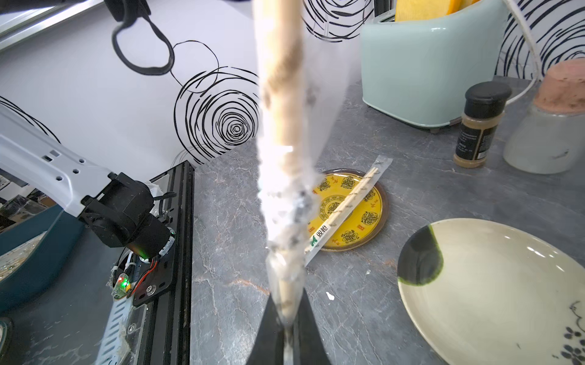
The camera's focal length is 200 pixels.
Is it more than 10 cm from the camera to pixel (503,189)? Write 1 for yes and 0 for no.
1

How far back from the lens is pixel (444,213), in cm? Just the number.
27.1

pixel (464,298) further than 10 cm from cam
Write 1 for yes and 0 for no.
1

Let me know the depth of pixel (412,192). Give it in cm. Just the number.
30.7

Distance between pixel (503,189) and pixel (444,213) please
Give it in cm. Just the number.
8.0

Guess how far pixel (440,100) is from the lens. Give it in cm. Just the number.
32.7

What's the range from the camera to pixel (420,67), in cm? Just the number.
32.0

